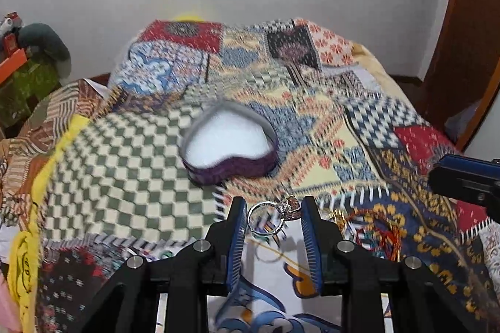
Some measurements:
(1) Looking at the purple heart-shaped fabric-sided box near (230, 141), how wide is it?
Solution: ~4 inches
(2) Looking at the purple heart-shaped jewelry box near (230, 166), how wide is it?
Solution: ~4 inches
